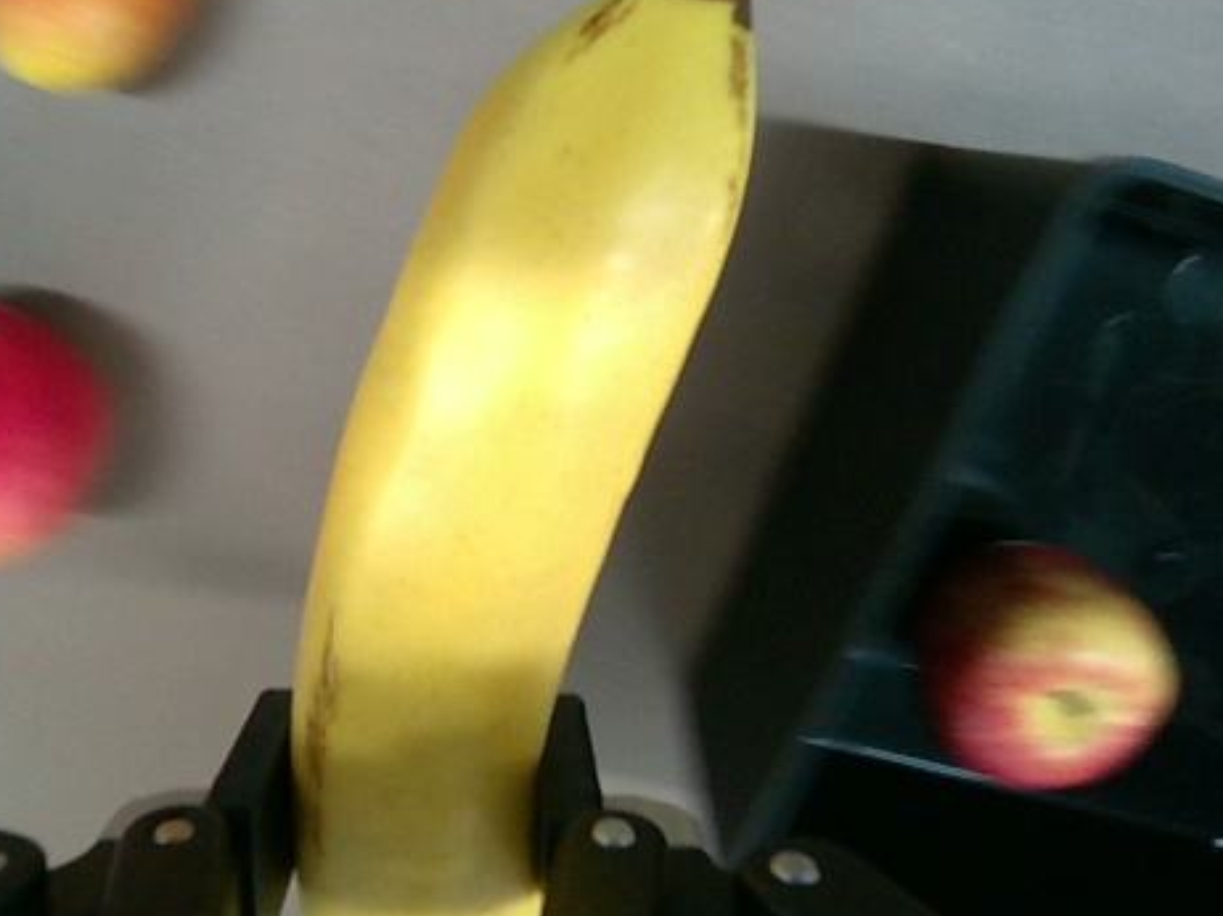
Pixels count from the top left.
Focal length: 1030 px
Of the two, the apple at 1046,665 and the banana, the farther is the apple.
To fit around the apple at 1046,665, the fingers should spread 74 mm.
